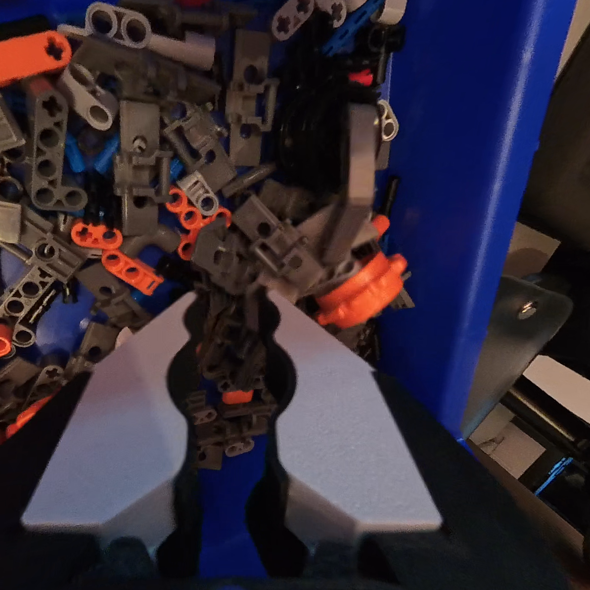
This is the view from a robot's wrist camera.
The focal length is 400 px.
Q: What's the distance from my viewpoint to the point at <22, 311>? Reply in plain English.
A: The camera is separated from the point at <22, 311> by 11.8cm.
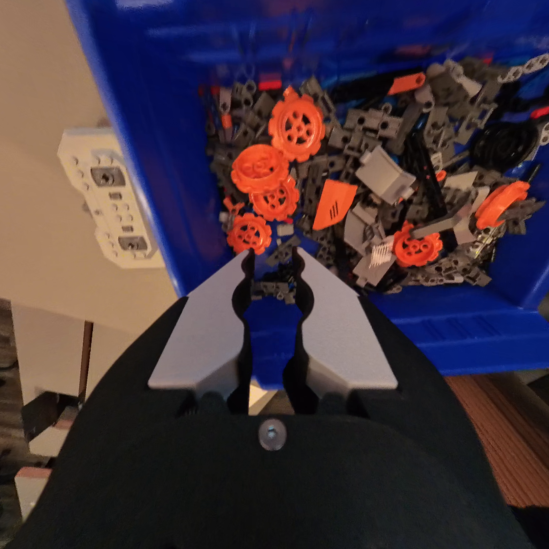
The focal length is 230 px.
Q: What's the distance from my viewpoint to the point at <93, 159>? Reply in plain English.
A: The camera is separated from the point at <93, 159> by 14.8cm.
